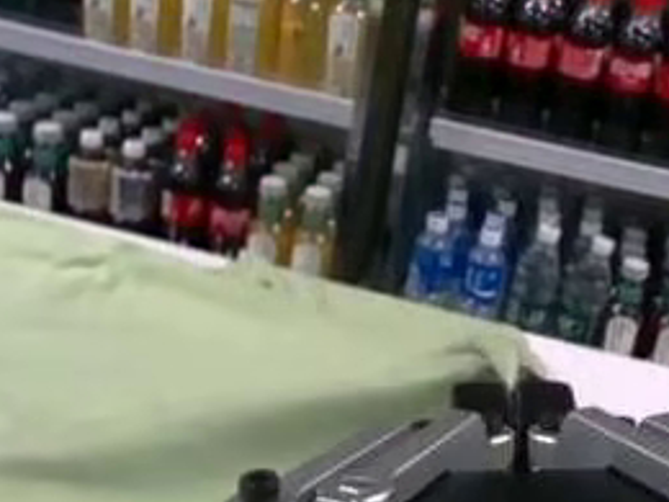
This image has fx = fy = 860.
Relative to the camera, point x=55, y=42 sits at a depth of 130 centimetres.
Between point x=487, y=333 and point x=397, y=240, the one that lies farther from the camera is point x=397, y=240.
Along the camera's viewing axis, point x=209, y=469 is 37 centimetres out.
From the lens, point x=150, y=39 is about 129 centimetres away.
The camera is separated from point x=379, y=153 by 114 centimetres.
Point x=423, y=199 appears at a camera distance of 129 centimetres.
